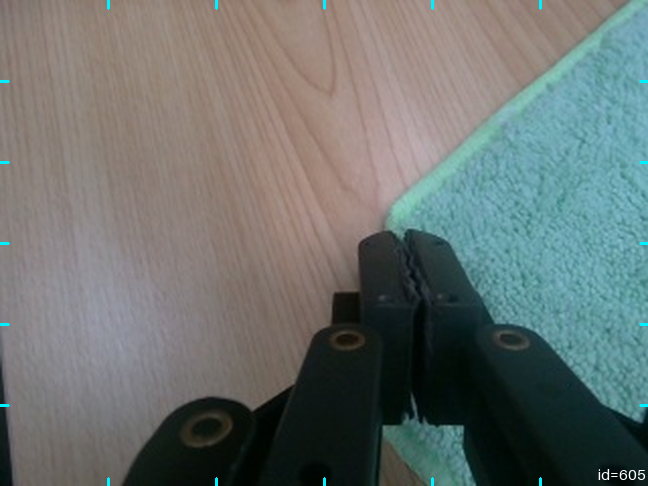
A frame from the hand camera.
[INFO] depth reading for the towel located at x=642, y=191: 118 mm.
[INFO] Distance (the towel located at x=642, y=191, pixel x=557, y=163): 25 mm.
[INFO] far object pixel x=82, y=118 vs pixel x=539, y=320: Pixel x=82, y=118.
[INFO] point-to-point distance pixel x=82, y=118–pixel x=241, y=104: 47 mm.
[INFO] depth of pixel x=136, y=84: 139 mm.
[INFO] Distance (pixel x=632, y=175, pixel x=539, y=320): 54 mm.
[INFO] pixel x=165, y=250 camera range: 121 mm.
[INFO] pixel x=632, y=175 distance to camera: 120 mm.
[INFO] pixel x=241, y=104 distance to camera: 135 mm.
